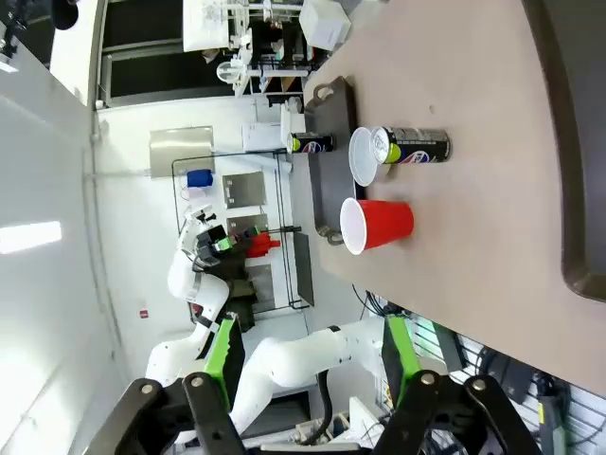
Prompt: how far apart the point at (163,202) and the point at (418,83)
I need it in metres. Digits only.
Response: 3.664

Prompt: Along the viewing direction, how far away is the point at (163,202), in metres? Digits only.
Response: 3.682

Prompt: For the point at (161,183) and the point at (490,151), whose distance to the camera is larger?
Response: point at (161,183)

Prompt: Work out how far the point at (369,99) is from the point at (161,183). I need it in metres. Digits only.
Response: 3.498

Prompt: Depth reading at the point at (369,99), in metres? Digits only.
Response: 0.663

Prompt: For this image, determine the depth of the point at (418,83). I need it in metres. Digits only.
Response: 0.510

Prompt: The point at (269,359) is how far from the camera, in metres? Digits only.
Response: 0.821

